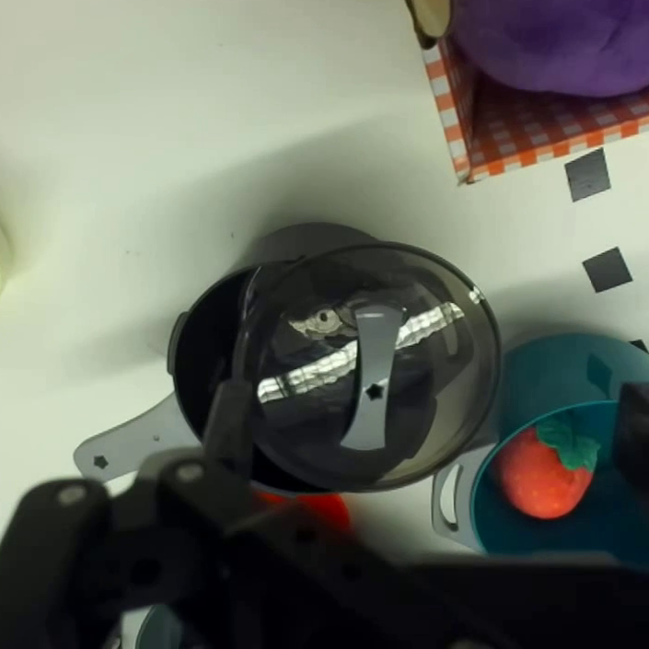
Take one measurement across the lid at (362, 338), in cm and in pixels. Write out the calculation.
Real size: about 10.4 cm
Opposite edges: (339, 249), (402, 484)
Apparent size = sqrt((402 - 339)^2 + (484 - 249)^2) = 243 px
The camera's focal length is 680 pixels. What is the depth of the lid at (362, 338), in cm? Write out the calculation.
Depth = focal length * real size / apparent size = 680 * 10.4 / 243 = 29.1 cm
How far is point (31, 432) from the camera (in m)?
0.432
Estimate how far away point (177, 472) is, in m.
0.115
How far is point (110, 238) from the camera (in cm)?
36.8
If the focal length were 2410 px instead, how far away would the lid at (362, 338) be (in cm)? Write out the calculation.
Depth = focal length * real size / apparent size = 2410 * 10.4 / 243 = 103.1 cm
